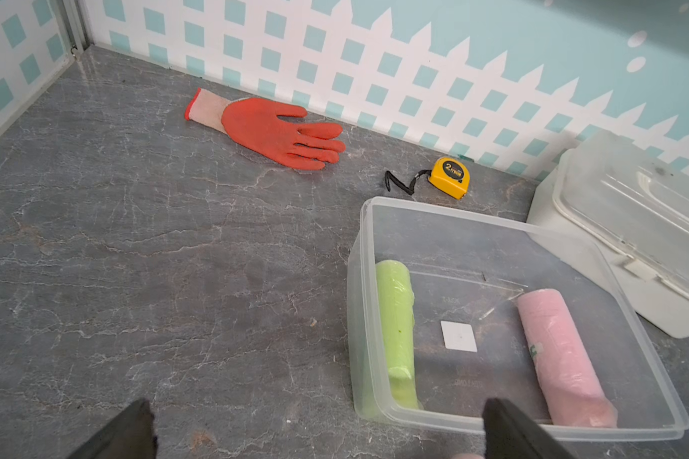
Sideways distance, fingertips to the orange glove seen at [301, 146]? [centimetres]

To line the gripper up with the orange glove seen at [301, 146], it needs to move 1.8 cm left.

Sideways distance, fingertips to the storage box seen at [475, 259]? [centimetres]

To line the gripper up with the storage box seen at [475, 259], it needs to move 20.6 cm right.

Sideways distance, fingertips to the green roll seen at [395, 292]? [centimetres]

To line the gripper up with the green roll seen at [395, 292], it needs to move 8.2 cm right.

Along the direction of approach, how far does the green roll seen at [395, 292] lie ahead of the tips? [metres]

In the pointing direction, the distance still to close between the jaws and the green roll seen at [395, 292] is 0.214 m.

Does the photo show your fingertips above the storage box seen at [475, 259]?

No.

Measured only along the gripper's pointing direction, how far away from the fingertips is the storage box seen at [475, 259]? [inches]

For the fingertips to be even with the storage box seen at [475, 259], the arm must advance 12.1 in.

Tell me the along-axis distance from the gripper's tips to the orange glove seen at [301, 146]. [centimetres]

In the pointing direction, the distance still to close between the jaws and the orange glove seen at [301, 146] is 42.4 cm.

